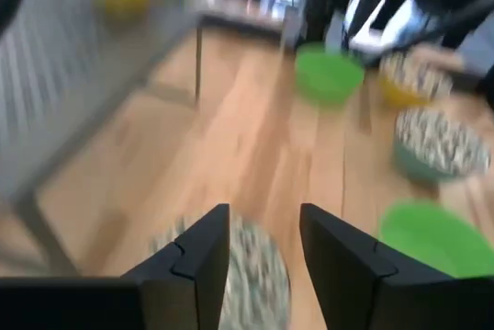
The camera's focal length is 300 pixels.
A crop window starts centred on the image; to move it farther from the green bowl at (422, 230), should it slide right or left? left
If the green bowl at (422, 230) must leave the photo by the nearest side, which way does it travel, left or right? right
